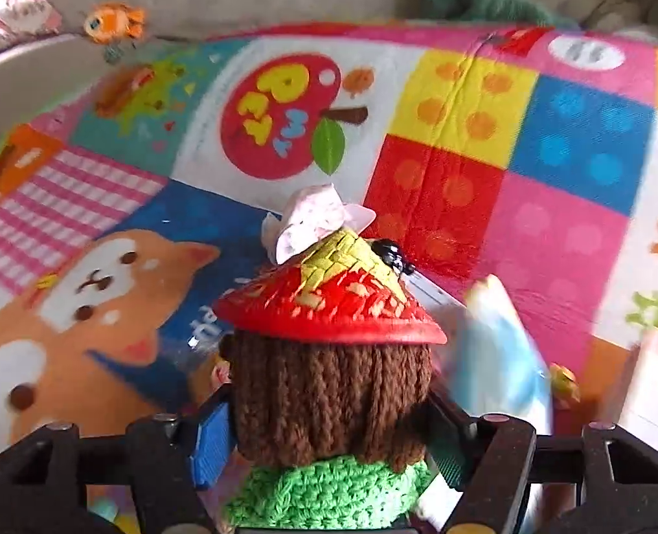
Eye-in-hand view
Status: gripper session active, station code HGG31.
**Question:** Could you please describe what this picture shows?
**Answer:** A crocheted doll with brown yarn hair, a green body and a red and yellow hat is seen from behind between black gripper jaws, in front of a colourful patterned mat with a cartoon dog and an apple on it.

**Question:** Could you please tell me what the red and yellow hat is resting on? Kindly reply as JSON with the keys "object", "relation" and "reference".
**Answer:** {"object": "red and yellow hat", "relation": "on", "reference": "doll's head"}

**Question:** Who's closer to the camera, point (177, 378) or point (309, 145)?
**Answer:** point (177, 378)

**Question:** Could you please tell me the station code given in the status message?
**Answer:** The station code is HGG31.

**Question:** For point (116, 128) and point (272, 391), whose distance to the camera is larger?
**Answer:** point (116, 128)

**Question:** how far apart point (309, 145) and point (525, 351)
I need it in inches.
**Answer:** 10.4 inches

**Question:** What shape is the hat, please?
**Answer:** Conical, with a round brim

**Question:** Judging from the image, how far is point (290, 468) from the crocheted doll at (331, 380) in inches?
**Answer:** 1.1 inches

